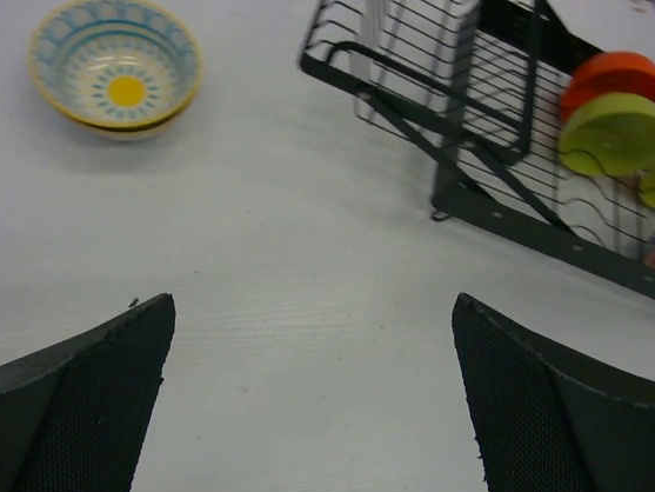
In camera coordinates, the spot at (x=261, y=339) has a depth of 39cm.
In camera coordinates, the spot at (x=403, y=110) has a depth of 36cm.
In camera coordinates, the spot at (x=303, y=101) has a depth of 48cm.
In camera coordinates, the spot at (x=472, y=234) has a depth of 49cm.
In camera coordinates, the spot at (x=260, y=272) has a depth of 40cm.
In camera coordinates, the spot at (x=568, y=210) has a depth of 55cm.
